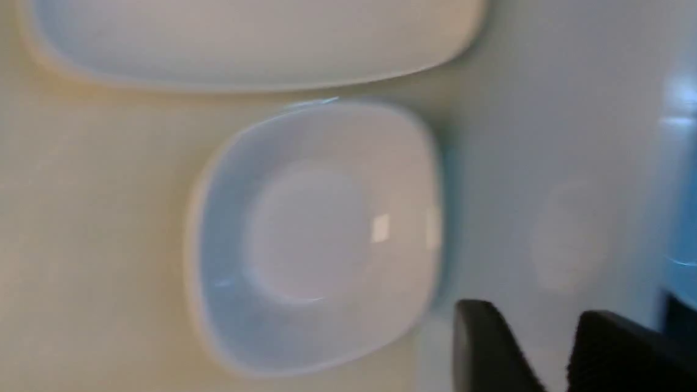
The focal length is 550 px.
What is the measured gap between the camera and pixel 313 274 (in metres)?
0.288

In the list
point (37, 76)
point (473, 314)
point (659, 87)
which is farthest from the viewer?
point (37, 76)

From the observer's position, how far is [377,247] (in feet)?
0.971

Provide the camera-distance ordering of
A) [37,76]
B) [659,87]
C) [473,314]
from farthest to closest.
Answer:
[37,76], [659,87], [473,314]

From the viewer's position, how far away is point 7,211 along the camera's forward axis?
26.7 cm

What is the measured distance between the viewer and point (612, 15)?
0.229 metres

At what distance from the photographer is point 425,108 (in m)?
0.312

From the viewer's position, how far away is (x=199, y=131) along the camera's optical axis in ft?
0.947

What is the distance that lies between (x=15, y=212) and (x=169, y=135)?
0.082m

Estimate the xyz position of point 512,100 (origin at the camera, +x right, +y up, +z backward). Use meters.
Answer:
(0.082, 0.048, -0.280)

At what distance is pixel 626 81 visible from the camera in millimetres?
219

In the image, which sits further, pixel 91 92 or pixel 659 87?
pixel 91 92

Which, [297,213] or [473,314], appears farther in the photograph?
[297,213]

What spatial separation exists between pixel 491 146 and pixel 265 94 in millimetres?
121

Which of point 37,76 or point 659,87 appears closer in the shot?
point 659,87

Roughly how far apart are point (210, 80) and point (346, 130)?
0.071 m

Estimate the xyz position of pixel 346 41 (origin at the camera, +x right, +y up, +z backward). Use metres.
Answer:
(-0.001, 0.080, -0.287)

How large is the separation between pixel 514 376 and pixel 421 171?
0.201 m

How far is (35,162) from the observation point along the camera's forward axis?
0.269 metres

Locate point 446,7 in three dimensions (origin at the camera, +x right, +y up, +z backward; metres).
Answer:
(0.052, 0.100, -0.295)

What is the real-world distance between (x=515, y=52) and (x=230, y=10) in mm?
144

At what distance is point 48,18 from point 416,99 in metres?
0.186

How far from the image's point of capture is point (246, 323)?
264 mm
